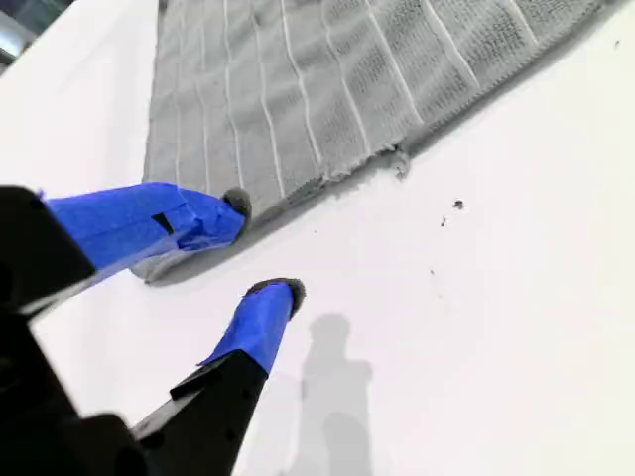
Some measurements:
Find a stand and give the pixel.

There isn't a stand in this view.

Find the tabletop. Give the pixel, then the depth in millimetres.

x=497, y=326, 142 mm

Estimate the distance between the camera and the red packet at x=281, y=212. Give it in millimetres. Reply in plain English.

There isn't a red packet in this view.

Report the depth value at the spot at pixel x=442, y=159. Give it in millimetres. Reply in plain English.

The distance from the camera to the spot at pixel x=442, y=159 is 169 mm.

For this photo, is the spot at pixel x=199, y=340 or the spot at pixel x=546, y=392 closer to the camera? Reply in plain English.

Between the spot at pixel x=199, y=340 and the spot at pixel x=546, y=392, the one more in the foreground is the spot at pixel x=546, y=392.

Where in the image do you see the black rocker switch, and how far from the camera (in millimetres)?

This image doesn't seem to have a black rocker switch in it.

